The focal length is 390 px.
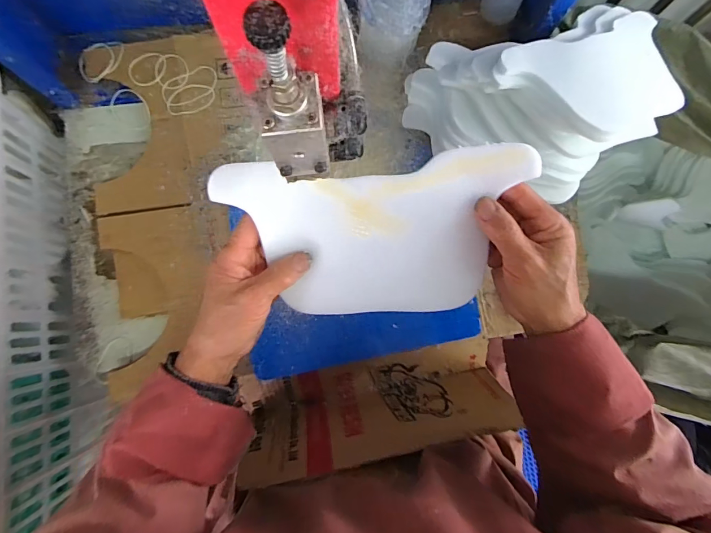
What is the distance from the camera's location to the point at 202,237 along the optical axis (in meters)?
0.526

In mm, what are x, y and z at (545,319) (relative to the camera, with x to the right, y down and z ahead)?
(154, 43, 320)

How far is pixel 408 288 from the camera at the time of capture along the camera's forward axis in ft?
1.183

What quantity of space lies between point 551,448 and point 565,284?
6.48 inches

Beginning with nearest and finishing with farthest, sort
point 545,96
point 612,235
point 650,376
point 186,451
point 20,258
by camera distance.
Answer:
point 186,451 < point 545,96 < point 20,258 < point 650,376 < point 612,235

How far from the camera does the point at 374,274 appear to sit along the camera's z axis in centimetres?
35.7

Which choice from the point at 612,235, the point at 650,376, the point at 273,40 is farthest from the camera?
the point at 612,235

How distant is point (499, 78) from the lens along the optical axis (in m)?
0.427

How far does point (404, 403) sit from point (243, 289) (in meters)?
0.299

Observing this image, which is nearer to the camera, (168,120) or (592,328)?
(592,328)

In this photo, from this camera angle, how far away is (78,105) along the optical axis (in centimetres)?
54.2

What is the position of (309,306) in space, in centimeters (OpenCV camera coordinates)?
(-4.2, 3.7, 36.4)

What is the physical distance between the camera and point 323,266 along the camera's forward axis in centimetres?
35.3

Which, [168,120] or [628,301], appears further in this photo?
[628,301]

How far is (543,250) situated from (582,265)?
0.942ft

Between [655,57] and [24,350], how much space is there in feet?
2.808

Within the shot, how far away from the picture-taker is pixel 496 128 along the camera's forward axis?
0.465m

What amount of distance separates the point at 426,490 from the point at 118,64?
0.648 metres

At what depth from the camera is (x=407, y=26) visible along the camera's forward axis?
475mm

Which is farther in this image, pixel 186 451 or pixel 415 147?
pixel 415 147

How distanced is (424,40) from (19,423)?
2.302 ft

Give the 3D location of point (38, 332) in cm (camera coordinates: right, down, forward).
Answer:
(-40.3, 8.4, 50.1)

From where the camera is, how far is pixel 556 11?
0.477 m
